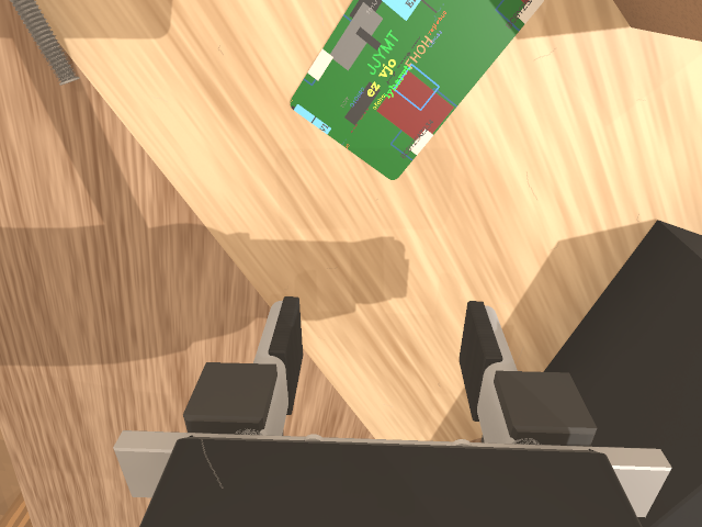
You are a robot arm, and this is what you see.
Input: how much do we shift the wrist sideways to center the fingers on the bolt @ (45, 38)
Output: Taken left-right from the claw, the bolt @ (45, 38) is located 124 millimetres to the left.
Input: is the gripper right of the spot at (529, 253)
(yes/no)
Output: no
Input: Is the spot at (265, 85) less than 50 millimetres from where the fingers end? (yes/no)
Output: no
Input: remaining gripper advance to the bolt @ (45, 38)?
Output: The forward offset of the bolt @ (45, 38) from the gripper's fingertips along the gripper's pointing direction is 52 millimetres.
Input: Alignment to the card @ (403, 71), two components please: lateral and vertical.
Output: In the wrist camera view, aligning the jaws with the card @ (403, 71) takes a move of 6 millimetres to the right and 77 millimetres up.
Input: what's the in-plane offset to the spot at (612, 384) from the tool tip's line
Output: You point straight at the spot at (612, 384) after moving 98 millimetres to the right and 39 millimetres down.
